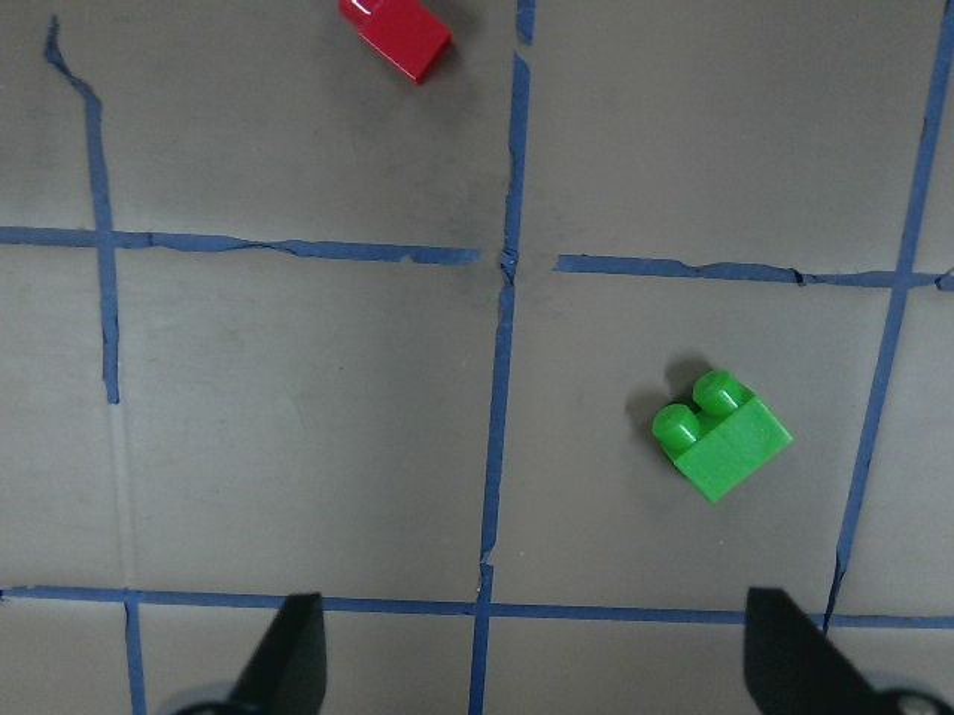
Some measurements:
Is the green brick sitting left or right of the fingertips?

Right

I need to know whether the red block is less than 40 centimetres from the hand's fingertips.

Yes

What's the approach distance from the fingertips to the green brick? No need to be exact. Write numbers in words.

Twenty-five centimetres

